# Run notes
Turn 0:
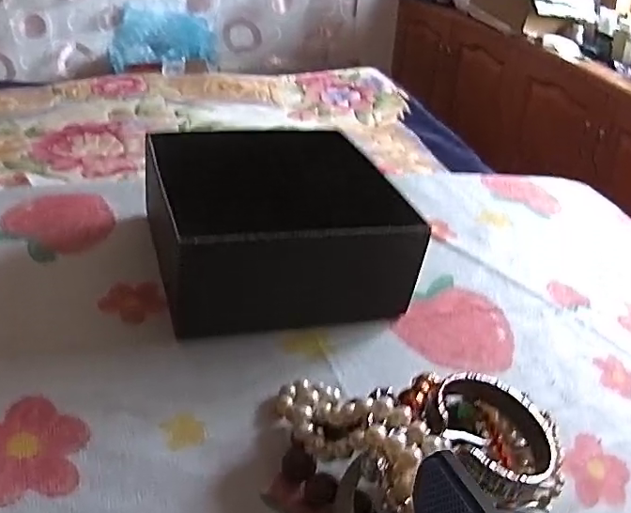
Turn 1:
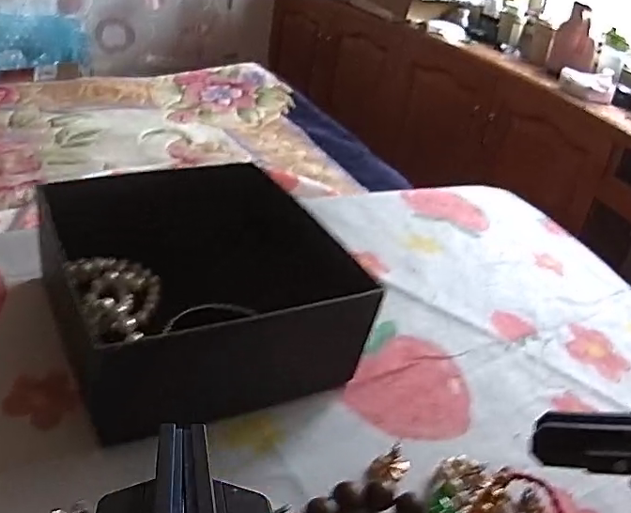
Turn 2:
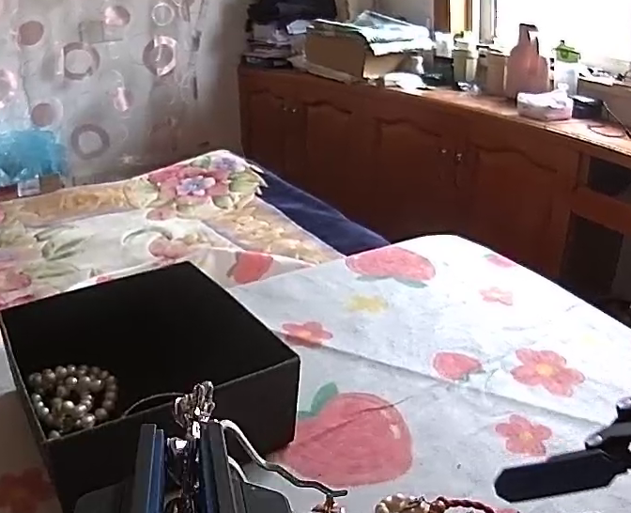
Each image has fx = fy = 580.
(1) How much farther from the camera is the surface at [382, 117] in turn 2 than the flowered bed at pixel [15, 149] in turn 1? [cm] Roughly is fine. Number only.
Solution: 80
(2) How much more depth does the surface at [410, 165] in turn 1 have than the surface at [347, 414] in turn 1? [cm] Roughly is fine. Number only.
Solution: 157
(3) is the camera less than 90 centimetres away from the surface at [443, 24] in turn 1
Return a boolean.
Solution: false
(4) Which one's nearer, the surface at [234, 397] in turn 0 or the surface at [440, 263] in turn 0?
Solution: surface at [234, 397] in turn 0
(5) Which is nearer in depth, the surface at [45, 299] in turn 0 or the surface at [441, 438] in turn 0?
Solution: surface at [441, 438] in turn 0
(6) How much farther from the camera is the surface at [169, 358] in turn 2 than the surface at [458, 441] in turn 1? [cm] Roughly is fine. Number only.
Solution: 10
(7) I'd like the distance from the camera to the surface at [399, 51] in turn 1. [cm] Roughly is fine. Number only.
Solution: 178
